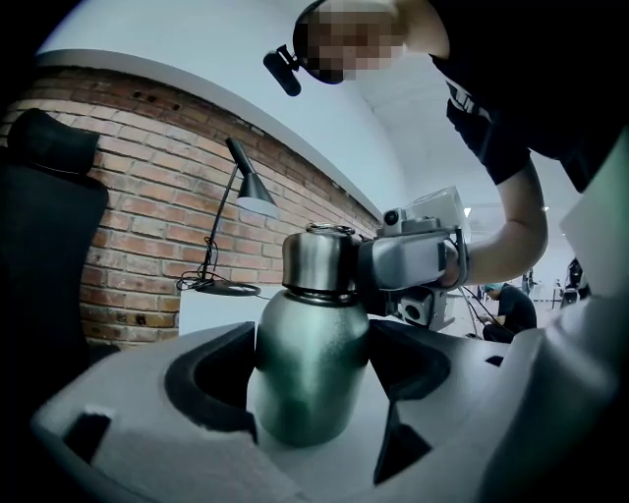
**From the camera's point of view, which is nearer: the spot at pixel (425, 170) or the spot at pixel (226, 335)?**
the spot at pixel (226, 335)

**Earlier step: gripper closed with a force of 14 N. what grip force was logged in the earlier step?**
14 N

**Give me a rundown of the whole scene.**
A metal bottle with a shiny cap stands between the gripper's jaws, and a second gripper device held by a person is at the cap. Behind it are a black desk lamp, a brick wall and a black chair. Another person is low down in the background on the right.

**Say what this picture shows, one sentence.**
A wide-angle gripper view of a metal bottle being handled by two grippers, with a person leaning over and a brick wall behind.

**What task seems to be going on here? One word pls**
Uncapping

